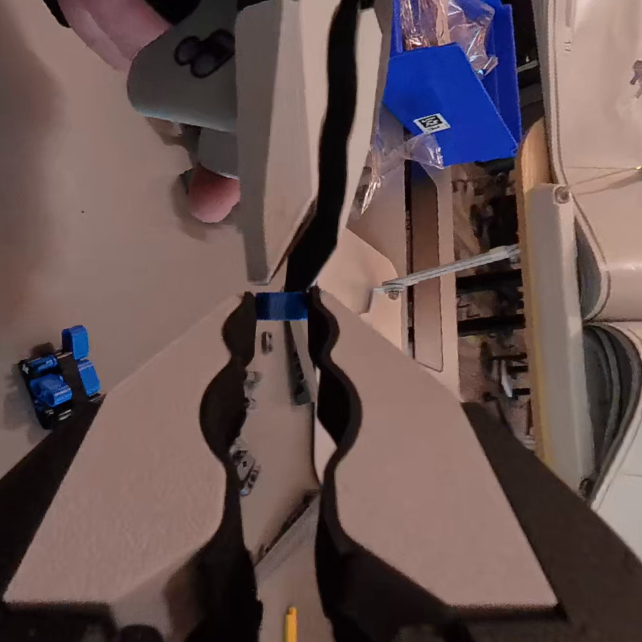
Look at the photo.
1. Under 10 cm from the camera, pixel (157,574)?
yes
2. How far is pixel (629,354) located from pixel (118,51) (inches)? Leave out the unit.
12.1
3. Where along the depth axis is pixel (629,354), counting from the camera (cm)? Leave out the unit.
33.1
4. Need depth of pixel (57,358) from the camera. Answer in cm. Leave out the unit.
21.6
